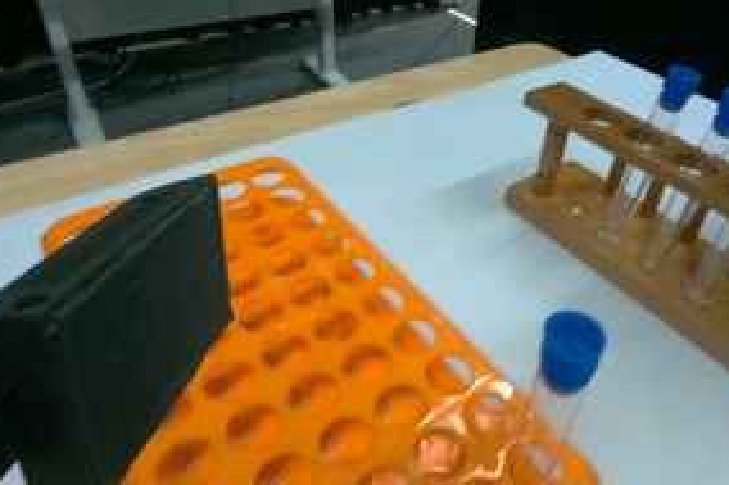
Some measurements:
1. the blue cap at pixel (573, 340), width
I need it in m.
Roughly 0.015m.
